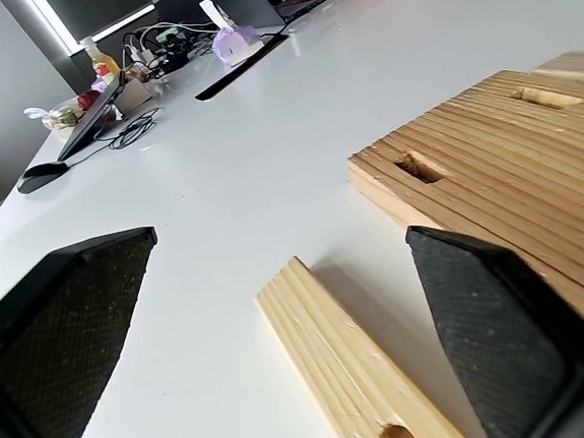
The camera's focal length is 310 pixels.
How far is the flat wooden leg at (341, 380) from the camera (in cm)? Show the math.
Physical span ~ 3.3 cm
Opposite edges: (318, 403), (379, 346)
Span in pixels = sqrt((379 - 318)**2 + (403 - 346)**2) = 83 px
Depth = focal length * physical span / span in pixels = 310 * 3.3 / 83 = 12.3 cm
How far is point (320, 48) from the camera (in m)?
0.526
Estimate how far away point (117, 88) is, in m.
0.746
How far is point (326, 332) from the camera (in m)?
0.139
